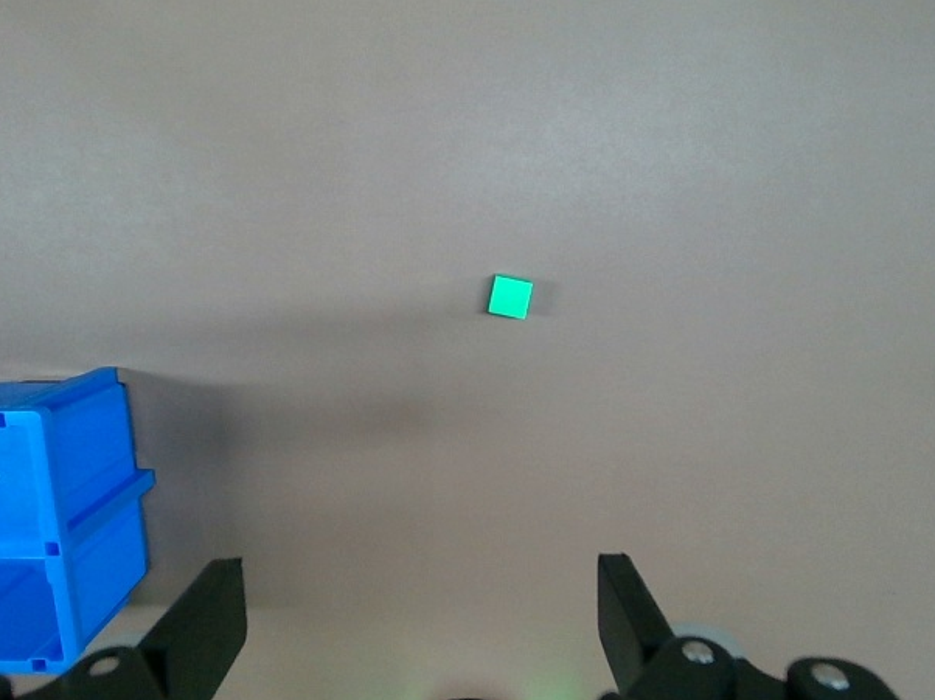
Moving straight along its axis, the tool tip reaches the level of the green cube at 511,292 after 415 mm.
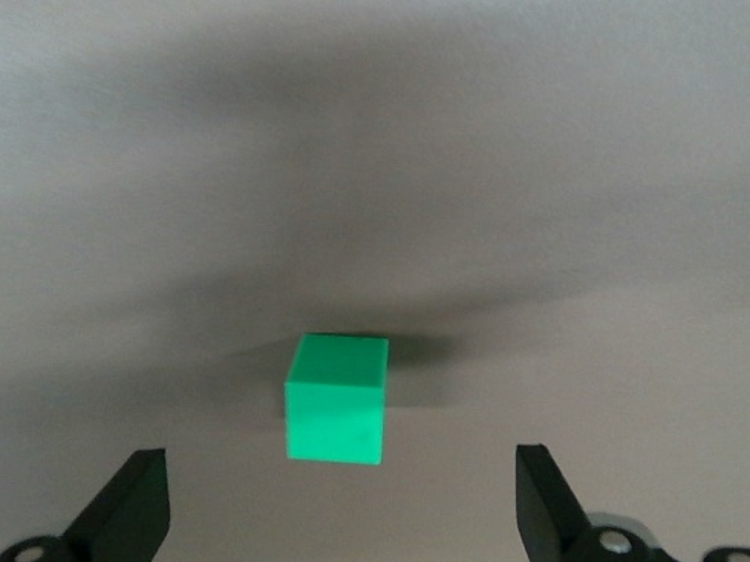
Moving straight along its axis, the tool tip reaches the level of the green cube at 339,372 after 59 mm.
